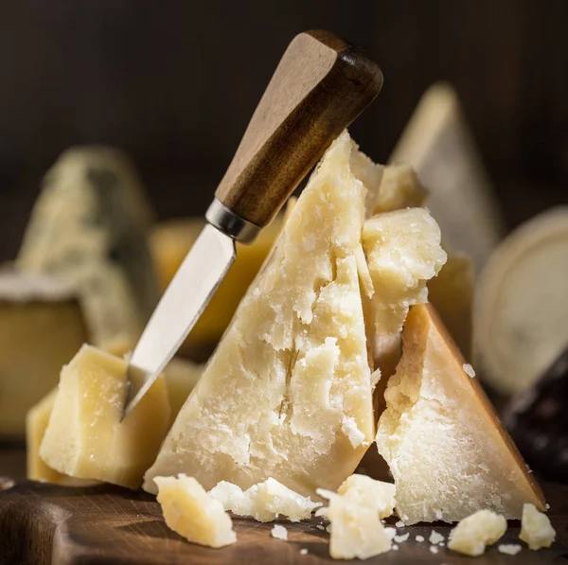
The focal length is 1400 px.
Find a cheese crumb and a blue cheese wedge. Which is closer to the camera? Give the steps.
Cheese crumb: at (264, 501), depth ≈ 39.4 cm
Blue cheese wedge: at (96, 240), depth ≈ 68.2 cm
Depths: 39.4 < 68.2
Answer: cheese crumb
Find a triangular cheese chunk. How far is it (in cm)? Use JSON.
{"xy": [289, 357], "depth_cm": 40.6}
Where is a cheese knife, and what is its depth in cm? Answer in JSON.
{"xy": [259, 181], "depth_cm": 40.5}
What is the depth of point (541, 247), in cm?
71.3
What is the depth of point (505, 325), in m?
0.72
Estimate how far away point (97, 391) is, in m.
0.42
